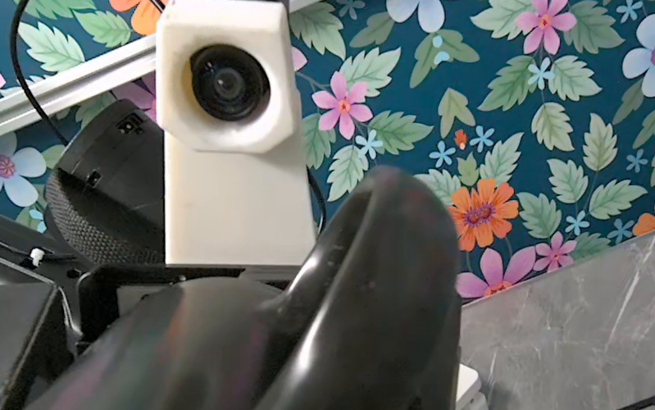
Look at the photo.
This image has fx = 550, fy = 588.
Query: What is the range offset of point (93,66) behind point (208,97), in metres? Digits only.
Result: 0.452
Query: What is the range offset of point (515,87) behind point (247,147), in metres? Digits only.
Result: 0.512
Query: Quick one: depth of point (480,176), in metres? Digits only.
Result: 0.709
